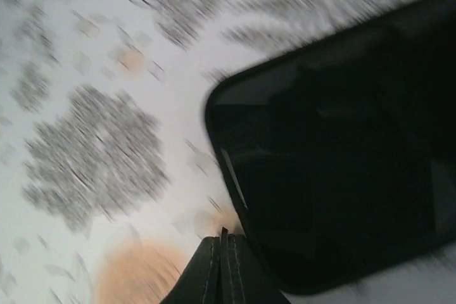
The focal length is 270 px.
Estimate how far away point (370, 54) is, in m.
0.095
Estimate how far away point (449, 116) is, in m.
0.087
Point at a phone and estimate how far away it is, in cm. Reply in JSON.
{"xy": [356, 152], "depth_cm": 9.1}
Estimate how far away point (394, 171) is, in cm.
8.8
